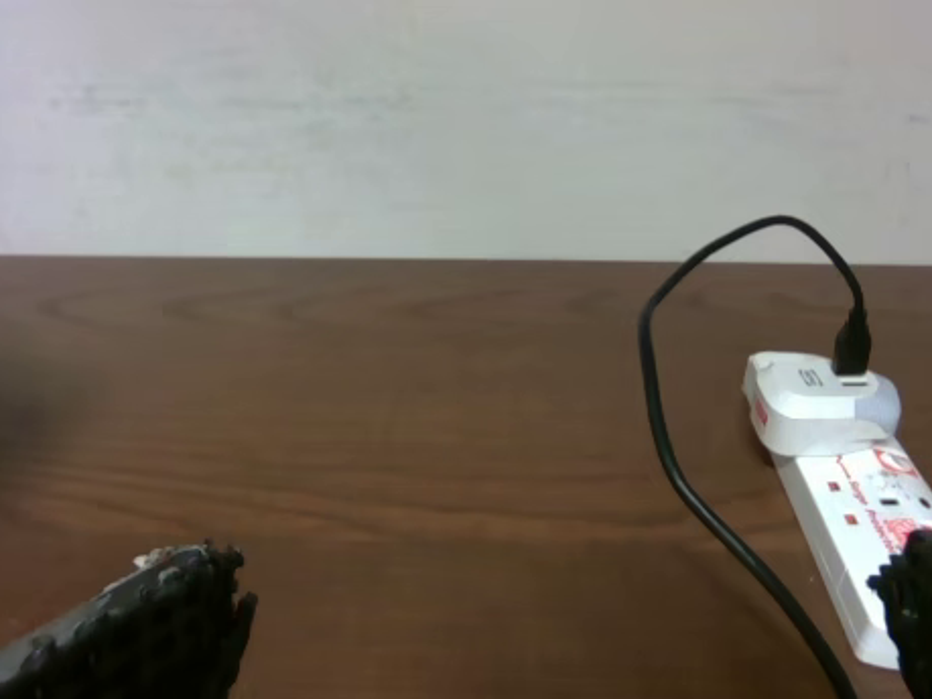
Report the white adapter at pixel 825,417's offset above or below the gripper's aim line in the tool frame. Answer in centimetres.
Down: 9.0cm

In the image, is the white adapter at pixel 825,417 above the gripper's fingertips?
Yes

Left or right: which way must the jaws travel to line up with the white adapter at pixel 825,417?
Right

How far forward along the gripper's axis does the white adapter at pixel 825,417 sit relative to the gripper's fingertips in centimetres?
21.6cm

